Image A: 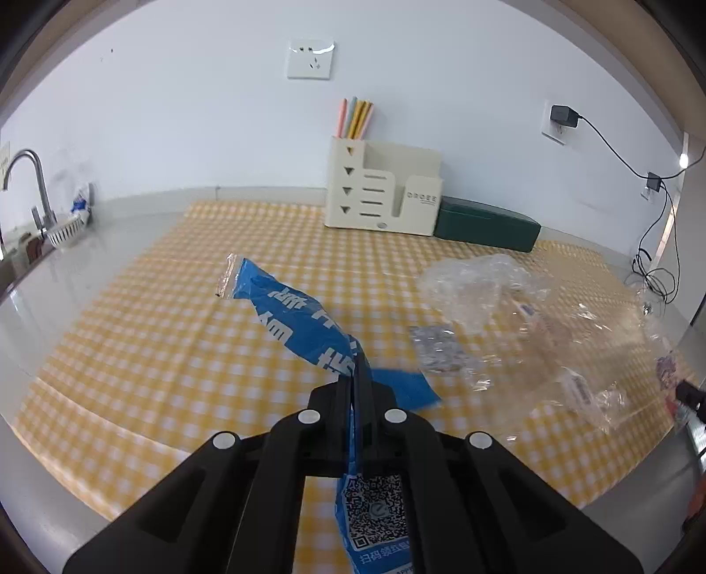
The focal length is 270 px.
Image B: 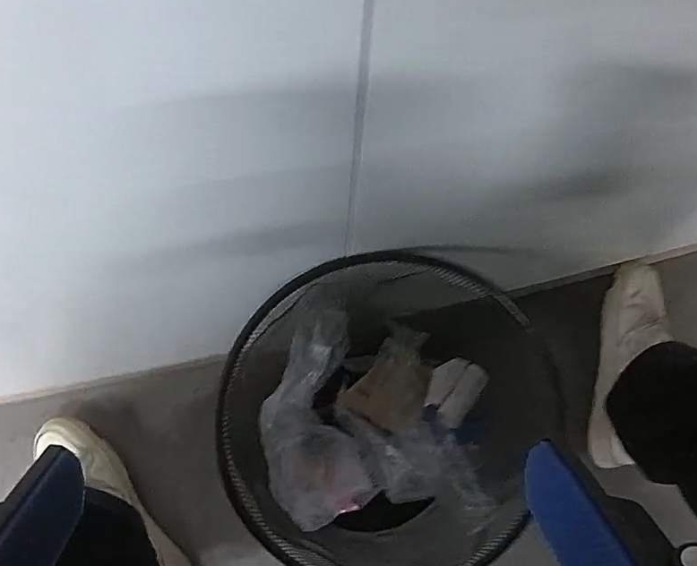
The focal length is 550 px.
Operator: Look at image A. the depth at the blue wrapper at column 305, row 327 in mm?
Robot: 125 mm.
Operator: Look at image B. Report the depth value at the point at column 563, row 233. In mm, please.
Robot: 478 mm.
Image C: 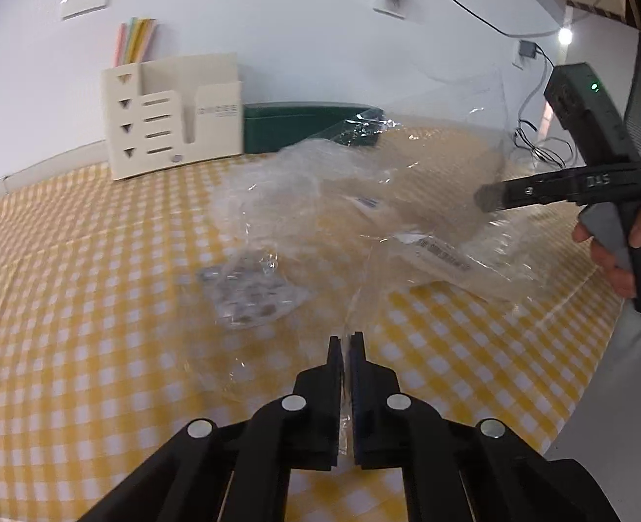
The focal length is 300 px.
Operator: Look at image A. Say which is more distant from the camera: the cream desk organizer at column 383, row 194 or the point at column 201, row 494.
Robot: The cream desk organizer at column 383, row 194.
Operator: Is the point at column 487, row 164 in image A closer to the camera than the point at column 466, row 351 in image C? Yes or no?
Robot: No.
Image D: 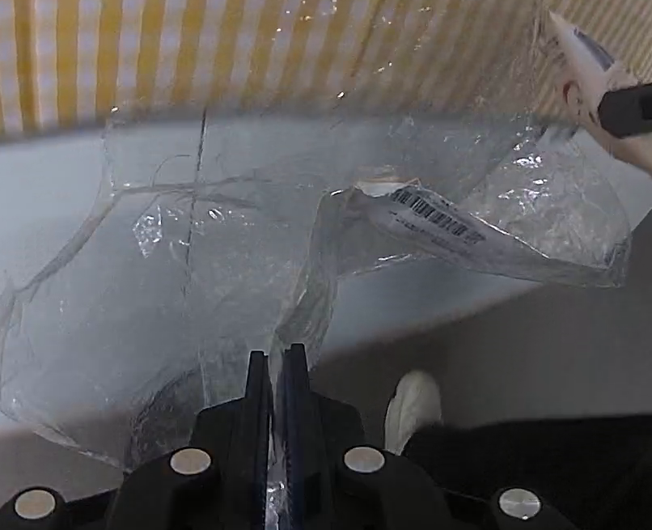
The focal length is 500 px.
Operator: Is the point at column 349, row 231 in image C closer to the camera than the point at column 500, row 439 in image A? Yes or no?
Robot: No.
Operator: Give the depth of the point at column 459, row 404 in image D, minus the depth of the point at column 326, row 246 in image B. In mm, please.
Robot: 518 mm.
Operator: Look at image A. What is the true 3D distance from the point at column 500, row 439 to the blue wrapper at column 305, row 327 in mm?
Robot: 190 mm.
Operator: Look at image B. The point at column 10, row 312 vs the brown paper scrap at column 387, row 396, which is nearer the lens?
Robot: The point at column 10, row 312.
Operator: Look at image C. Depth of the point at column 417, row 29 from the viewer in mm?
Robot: 518 mm.
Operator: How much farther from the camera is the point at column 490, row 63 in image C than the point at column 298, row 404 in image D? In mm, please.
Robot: 561 mm.
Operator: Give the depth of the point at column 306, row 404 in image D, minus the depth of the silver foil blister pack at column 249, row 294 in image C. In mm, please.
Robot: -108 mm.
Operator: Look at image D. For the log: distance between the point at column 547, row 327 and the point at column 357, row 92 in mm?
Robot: 948 mm.
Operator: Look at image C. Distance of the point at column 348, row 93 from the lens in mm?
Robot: 562 mm.
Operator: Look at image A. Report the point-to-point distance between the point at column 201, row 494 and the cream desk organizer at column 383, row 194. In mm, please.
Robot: 479 mm.
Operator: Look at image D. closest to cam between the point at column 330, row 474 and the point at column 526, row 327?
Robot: The point at column 330, row 474.
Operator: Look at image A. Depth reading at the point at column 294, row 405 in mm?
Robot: 200 mm.
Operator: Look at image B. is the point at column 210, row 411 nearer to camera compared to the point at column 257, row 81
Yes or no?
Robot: No.
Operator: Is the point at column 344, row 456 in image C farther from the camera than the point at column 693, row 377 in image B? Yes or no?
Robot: No.
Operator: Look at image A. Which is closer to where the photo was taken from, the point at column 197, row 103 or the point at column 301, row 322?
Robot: The point at column 301, row 322.
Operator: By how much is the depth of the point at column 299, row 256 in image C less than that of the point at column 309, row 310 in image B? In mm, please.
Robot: 179 mm.
